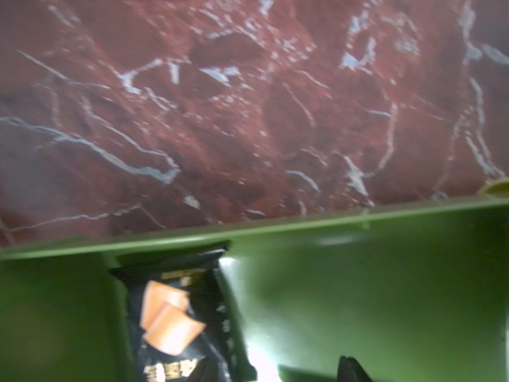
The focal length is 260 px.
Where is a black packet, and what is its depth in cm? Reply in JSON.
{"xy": [188, 271], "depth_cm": 11.0}
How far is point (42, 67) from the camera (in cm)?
12.1
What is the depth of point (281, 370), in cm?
12.9
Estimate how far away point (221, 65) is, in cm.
12.0
